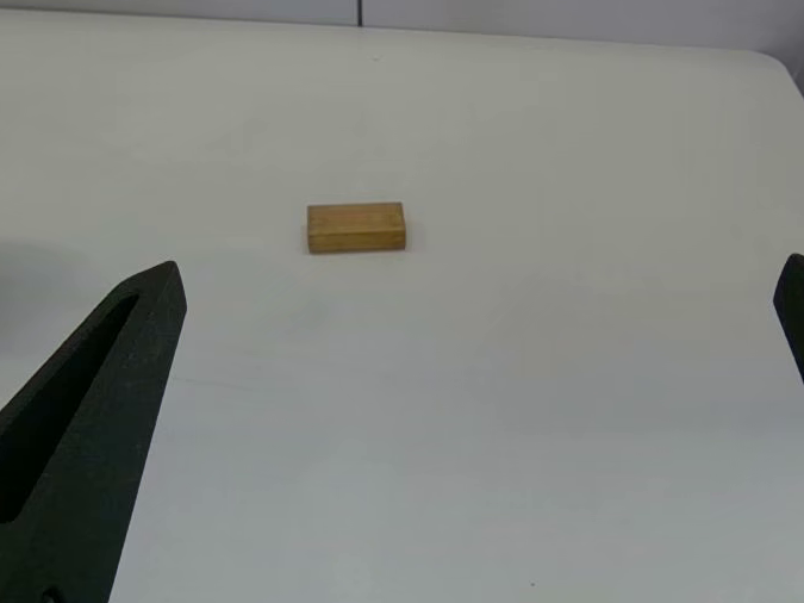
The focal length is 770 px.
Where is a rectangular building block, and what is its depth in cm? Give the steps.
Pixel: (356, 228)
Edges: (307, 230), (405, 225)
Span in the image = √((405 - 307)² + (230 - 225)²) = 98 px
True span ≈ 5.8 cm
Depth = focal length × true span / span in the image = 770 × 5.8 / 98 = 45.6 cm
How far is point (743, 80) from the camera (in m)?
0.614
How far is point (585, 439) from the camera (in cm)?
36.0
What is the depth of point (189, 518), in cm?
32.8
